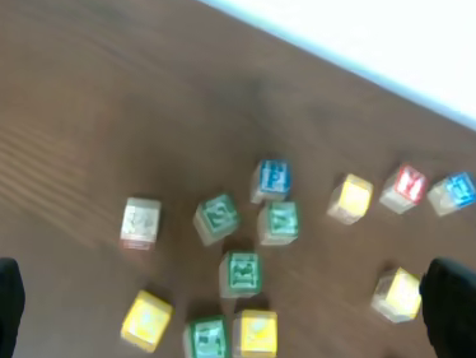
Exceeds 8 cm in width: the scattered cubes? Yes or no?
No

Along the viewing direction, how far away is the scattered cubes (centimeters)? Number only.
36.3

